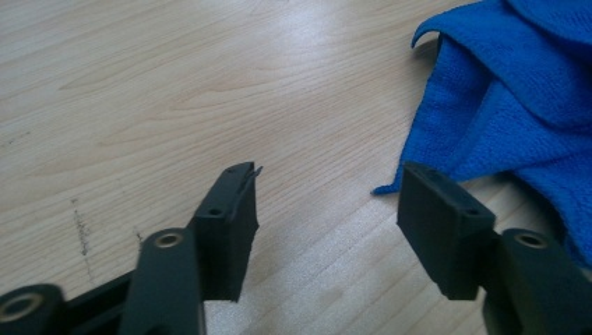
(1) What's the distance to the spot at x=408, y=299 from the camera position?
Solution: 11.0 cm, roughly.
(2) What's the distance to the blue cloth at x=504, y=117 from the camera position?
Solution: 12.4 cm, roughly.
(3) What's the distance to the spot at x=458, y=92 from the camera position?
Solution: 14.4 cm, roughly.
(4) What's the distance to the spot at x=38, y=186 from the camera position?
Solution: 14.0 cm, roughly.
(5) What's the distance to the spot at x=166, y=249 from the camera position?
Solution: 6.4 cm, roughly.
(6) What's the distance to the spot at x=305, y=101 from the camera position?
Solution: 16.3 cm, roughly.
